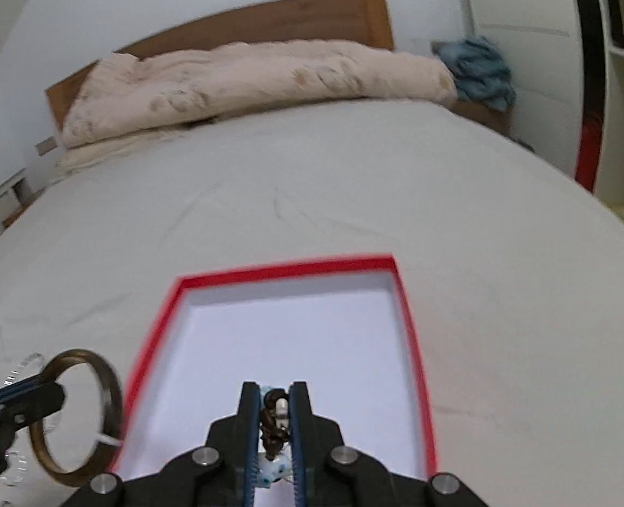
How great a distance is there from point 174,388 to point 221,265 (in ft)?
0.557

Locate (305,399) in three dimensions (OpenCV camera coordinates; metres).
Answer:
(-0.002, 0.046, 0.098)

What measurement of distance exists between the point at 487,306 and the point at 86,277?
51.2 centimetres

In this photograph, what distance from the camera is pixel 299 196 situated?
19.50 inches

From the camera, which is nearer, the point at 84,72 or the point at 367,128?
the point at 367,128

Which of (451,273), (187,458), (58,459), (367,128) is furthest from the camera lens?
(367,128)

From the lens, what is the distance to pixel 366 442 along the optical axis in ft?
0.594

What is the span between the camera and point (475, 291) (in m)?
0.286

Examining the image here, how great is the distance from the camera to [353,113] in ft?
3.110

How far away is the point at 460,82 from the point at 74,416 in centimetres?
170.8

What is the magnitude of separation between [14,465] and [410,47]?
1.990 m

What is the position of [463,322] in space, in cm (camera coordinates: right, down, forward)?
(13.0, 5.4, 25.8)

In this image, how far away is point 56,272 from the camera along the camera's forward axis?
449 millimetres

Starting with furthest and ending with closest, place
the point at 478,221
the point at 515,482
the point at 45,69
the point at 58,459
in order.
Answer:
the point at 45,69
the point at 478,221
the point at 58,459
the point at 515,482

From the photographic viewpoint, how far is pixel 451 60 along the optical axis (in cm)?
127.0

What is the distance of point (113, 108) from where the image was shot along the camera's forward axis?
3.678ft

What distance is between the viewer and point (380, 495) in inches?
2.21

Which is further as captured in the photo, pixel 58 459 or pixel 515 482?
pixel 58 459

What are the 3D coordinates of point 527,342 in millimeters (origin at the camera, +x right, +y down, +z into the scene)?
(183, 65, 229)

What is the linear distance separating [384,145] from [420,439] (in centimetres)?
59.2

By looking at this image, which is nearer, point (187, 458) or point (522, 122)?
point (187, 458)

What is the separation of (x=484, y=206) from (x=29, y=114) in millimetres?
2230

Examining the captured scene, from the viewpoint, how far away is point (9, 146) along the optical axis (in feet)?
4.396
